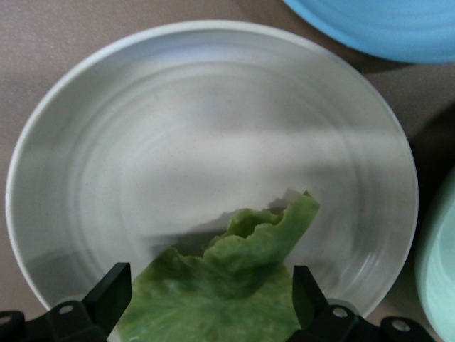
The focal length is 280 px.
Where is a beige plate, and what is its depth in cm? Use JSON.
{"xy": [178, 127], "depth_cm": 13.2}
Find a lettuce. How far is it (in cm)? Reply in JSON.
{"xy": [228, 284], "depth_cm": 15.1}
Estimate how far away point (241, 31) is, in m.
0.11
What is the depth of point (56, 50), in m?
0.12
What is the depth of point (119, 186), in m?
0.14
